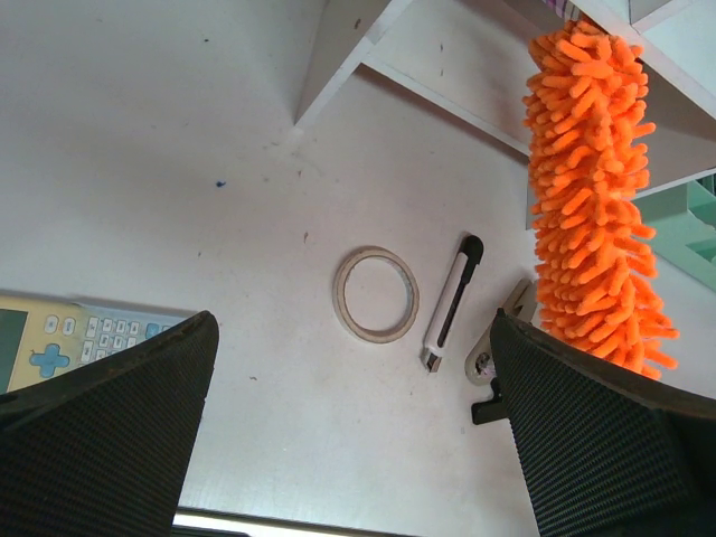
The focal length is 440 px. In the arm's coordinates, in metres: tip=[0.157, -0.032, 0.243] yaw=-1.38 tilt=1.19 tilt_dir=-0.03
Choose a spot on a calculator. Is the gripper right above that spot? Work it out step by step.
Calculator: pixel (66, 336)
Where the gripper would land: (212, 355)
Gap right in the picture ≈ -0.099 m
Gap up in the picture ≈ 0.009 m
Picture right, in the arm's axes = (cos(yaw), sin(yaw)) = (cos(-1.38), sin(-1.38)) = (0.190, -0.982)
Picture up, in the arm's axes = (-sin(yaw), cos(yaw)) = (0.982, 0.190)
Move = gap right × picture right + gap up × picture up = -0.099 × (0.190, -0.982) + 0.009 × (0.982, 0.190) = (-0.010, 0.099) m
Target = tip + move = (0.157, -0.032) + (-0.010, 0.099) = (0.147, 0.067) m
Length of the move = √((-0.010)² + 0.099²) = 0.100 m
Lined up (within 0.02 m)? 0.100 ≥ 0.02, so no
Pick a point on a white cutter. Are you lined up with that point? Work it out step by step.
White cutter: pixel (452, 302)
Where the gripper would land: (212, 355)
Gap right in the picture ≈ 0.239 m
Gap up in the picture ≈ 0.061 m
Picture right, in the arm's axes = (cos(yaw), sin(yaw)) = (cos(-1.38), sin(-1.38)) = (0.190, -0.982)
Picture up, in the arm's axes = (-sin(yaw), cos(yaw)) = (0.982, 0.190)
Move = gap right × picture right + gap up × picture up = 0.239 × (0.190, -0.982) + 0.061 × (0.982, 0.190) = (0.105, -0.223) m
Target = tip + move = (0.157, -0.032) + (0.105, -0.223) = (0.262, -0.255) m
Length of the move = √(0.105² + (-0.223)²) = 0.246 m
Lined up (within 0.02 m)? 0.246 ≥ 0.02, so no
